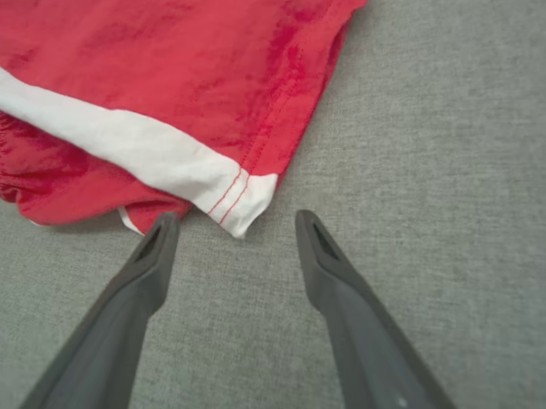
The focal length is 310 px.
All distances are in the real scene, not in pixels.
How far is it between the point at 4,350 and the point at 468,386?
0.208 meters

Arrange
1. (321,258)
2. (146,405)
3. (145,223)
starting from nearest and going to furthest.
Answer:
(321,258), (146,405), (145,223)

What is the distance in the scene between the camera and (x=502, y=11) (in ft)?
0.486

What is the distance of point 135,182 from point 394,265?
10.7cm

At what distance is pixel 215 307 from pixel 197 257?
0.023m

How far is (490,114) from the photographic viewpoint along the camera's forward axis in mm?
124

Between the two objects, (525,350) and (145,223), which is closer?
(525,350)

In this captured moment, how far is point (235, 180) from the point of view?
0.121m

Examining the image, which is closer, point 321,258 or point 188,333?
point 321,258

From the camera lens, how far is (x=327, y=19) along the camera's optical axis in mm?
150

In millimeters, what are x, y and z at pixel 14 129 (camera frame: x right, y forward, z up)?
(-134, 140, 39)

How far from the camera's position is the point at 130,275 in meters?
0.078

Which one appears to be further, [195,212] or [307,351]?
[195,212]

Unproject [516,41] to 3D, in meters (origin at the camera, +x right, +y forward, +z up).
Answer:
(0.100, 0.137, 0.068)

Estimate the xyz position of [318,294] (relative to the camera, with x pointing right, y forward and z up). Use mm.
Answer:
(12, 90, -25)

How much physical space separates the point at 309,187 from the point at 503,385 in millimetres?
83

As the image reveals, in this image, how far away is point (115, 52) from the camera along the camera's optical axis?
13.7cm

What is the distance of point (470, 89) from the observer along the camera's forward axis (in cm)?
13.2

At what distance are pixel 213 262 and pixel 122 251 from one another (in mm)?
53

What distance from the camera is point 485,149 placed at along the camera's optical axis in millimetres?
119

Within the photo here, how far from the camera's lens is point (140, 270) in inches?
3.13

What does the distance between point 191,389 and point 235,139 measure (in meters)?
0.099

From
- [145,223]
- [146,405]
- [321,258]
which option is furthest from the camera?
[145,223]
